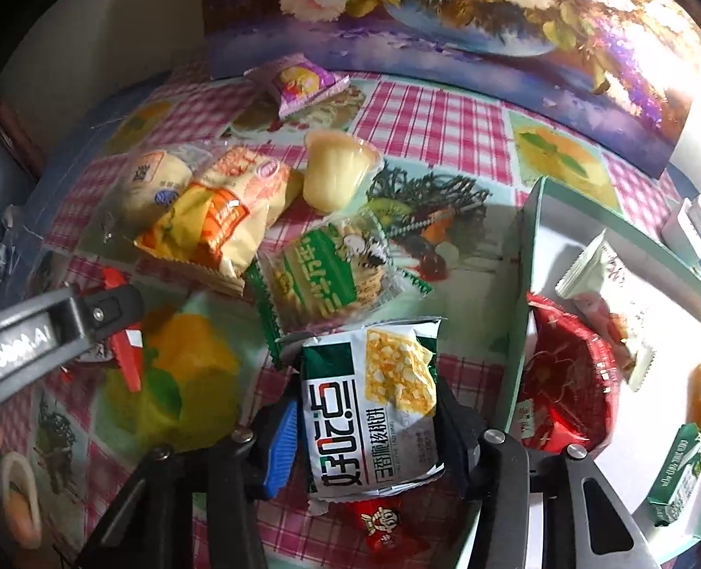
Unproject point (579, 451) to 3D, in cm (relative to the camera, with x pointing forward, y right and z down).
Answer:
(5.5, 6.8, 4.9)

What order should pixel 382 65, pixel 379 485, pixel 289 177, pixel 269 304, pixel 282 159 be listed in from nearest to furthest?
1. pixel 379 485
2. pixel 269 304
3. pixel 289 177
4. pixel 282 159
5. pixel 382 65

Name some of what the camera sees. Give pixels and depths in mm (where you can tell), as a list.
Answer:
- white pack (600, 279): 118 mm
- green tray (529, 237)
- green cracker pack (331, 274): 129 mm
- green carton (680, 477)
- pudding cup (336, 171): 148 mm
- white-and-green cracker pack (374, 406): 92 mm

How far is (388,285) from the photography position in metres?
0.127

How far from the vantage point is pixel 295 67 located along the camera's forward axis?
0.648 feet

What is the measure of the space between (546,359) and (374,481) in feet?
0.277

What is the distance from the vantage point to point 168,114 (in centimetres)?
25.9

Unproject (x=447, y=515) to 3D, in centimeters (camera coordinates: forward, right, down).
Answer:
(9.9, 4.5, 10.9)

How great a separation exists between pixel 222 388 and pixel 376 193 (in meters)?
0.144

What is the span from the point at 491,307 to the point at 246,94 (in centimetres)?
30.8

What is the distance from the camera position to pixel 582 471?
0.047 m

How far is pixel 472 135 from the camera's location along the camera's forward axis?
19.8 centimetres

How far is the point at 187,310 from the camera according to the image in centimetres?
15.1

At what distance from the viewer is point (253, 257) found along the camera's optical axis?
0.141 metres

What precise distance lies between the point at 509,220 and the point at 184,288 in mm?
207

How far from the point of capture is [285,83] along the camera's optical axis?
0.195 meters

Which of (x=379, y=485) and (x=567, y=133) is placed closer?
(x=379, y=485)

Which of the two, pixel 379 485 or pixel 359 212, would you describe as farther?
pixel 359 212
